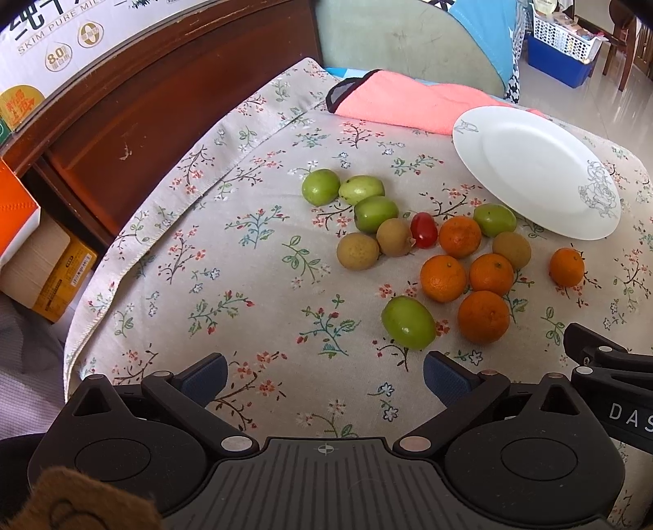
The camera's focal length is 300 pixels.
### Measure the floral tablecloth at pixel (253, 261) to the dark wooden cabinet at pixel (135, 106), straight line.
Estimated: 20.4 centimetres.

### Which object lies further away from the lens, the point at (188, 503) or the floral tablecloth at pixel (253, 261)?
The floral tablecloth at pixel (253, 261), it's more distant.

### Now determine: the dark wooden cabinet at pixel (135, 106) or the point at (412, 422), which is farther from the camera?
The dark wooden cabinet at pixel (135, 106), it's more distant.

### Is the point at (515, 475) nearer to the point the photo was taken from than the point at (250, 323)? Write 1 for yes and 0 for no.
1

